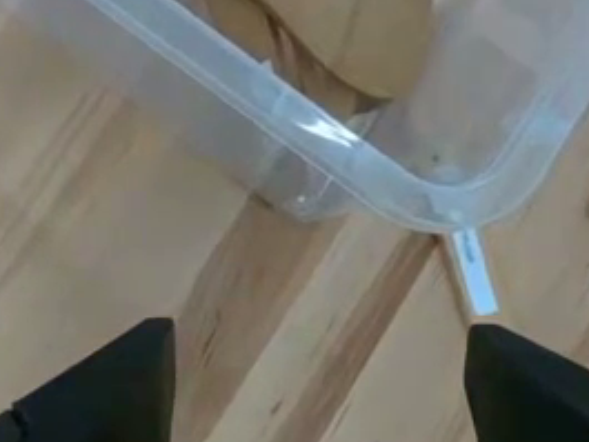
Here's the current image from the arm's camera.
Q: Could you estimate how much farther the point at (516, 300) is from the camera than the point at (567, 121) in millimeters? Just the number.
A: 149
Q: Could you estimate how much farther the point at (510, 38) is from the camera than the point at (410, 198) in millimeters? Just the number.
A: 190
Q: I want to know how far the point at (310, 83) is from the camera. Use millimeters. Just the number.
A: 320
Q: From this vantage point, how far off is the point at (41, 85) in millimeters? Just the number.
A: 321
